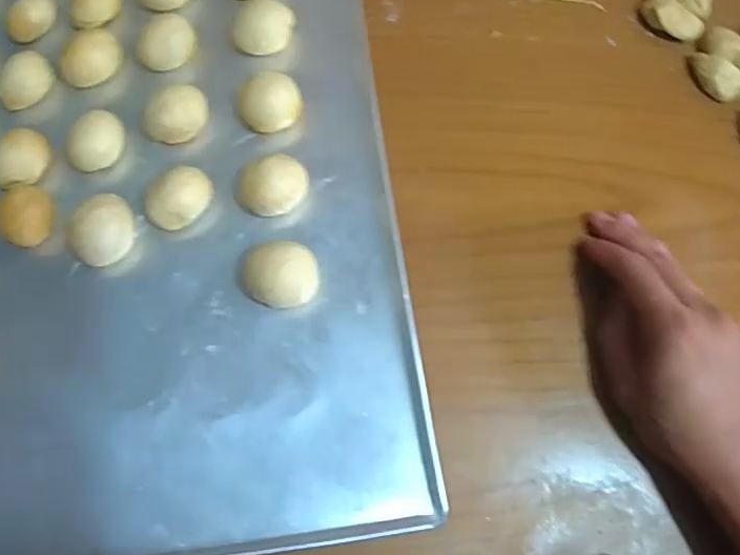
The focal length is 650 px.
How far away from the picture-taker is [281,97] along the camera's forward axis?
1.199ft

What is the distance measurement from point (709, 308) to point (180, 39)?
1.149ft

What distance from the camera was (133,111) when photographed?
0.382 metres

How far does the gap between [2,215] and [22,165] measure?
3.2 centimetres

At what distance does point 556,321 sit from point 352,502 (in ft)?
0.523

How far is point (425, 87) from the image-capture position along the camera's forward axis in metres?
0.408

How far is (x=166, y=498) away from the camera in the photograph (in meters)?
0.317

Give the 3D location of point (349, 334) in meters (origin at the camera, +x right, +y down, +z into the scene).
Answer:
(-0.011, 0.030, 0.343)

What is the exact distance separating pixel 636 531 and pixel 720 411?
0.313 ft

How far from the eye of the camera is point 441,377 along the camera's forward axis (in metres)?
0.354

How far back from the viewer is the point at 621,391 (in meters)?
0.346

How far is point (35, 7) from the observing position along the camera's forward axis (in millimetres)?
378

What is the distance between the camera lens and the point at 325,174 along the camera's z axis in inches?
14.56

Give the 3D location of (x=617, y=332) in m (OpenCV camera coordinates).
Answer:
(0.142, 0.031, 0.354)

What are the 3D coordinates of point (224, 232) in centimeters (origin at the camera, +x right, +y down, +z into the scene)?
(-8.2, -2.6, 35.7)

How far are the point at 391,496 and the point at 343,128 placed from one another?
0.208 metres

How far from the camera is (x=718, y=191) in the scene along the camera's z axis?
40.6cm
